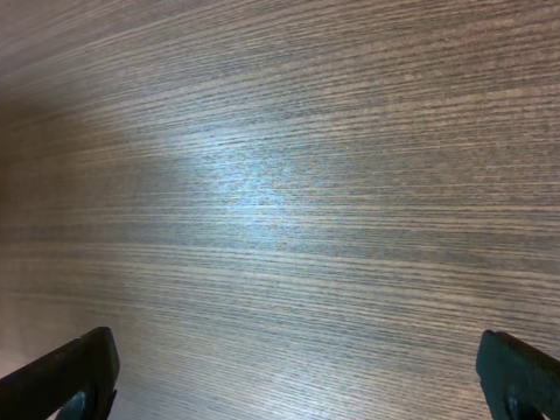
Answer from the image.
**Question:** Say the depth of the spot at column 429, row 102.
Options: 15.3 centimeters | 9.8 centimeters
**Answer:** 15.3 centimeters

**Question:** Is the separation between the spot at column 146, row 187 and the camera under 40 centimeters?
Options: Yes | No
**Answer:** Yes

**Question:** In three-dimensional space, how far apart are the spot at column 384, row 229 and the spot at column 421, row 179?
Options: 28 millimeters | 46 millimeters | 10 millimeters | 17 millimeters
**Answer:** 28 millimeters

